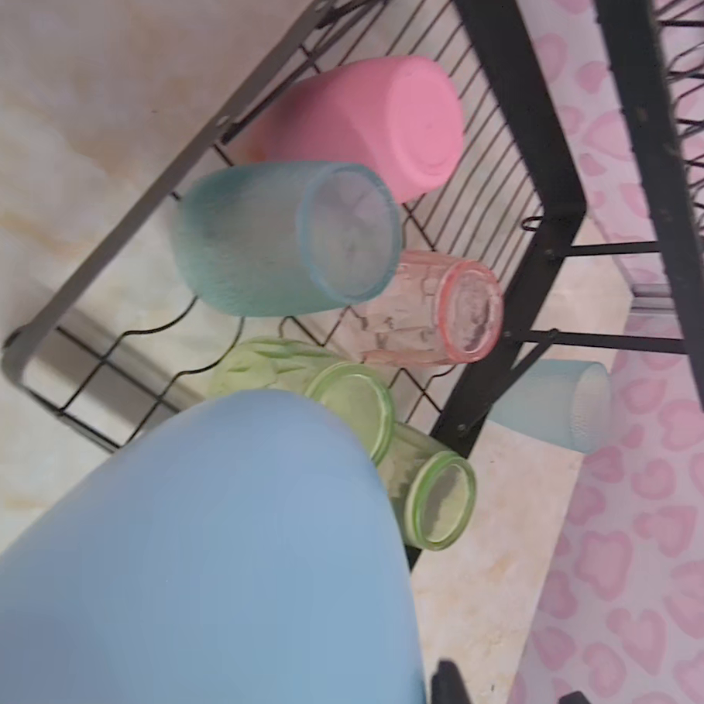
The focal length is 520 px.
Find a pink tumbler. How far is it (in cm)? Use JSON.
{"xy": [376, 112], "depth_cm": 25.7}
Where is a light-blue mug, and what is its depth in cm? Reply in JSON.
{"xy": [165, 690], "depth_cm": 5.6}
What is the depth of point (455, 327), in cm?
33.4
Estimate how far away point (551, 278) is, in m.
0.494
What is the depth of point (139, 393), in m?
0.312
